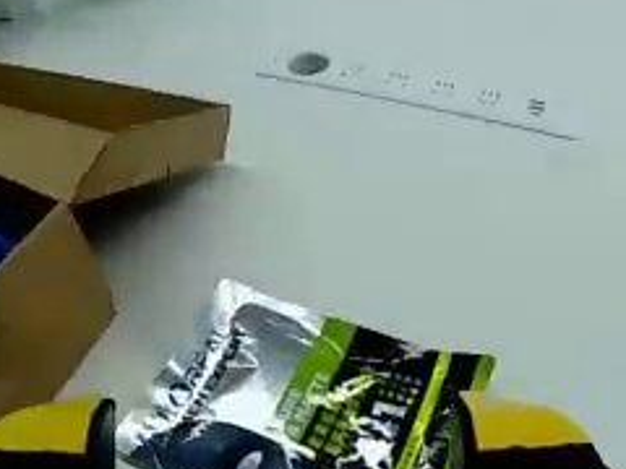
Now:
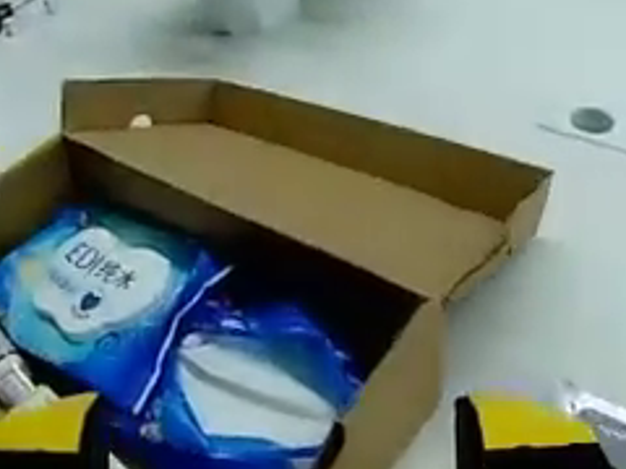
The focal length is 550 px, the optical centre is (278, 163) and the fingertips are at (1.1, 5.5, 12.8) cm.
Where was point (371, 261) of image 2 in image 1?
[36, 182]
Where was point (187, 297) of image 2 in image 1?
out of view
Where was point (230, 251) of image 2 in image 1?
out of view
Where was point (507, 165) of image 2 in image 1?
[168, 100]
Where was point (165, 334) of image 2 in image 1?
out of view
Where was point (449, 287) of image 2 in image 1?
[75, 190]
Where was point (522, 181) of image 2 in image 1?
[175, 109]
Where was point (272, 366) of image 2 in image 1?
out of view
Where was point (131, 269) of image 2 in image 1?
out of view
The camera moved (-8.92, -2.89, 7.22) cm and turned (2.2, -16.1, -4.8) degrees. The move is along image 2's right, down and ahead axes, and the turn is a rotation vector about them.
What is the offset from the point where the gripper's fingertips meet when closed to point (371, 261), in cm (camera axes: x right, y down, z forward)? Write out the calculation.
Match in image 1: (36, 182)
Lens distortion: too large to triangulate
Depth ≈ 22.9 cm
Right of the camera ≈ 4.0 cm
Down from the camera ≈ 4.2 cm
From the fingertips = (right, down, depth) − fingertips = (4.0, 4.2, 22.9) − (1.1, 5.5, 12.8) = (2.9, -1.3, 10.1) cm
Between the fingers? no
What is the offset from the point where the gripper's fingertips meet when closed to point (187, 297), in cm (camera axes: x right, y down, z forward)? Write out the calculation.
Match in image 1: out of view, so can't triangulate
Depth ≈ 27.2 cm
Right of the camera ≈ -4.6 cm
Down from the camera ≈ 6.9 cm
From the fingertips = (right, down, depth) − fingertips = (-4.6, 6.9, 27.2) − (1.1, 5.5, 12.8) = (-5.7, 1.4, 14.4) cm
Between the fingers? no
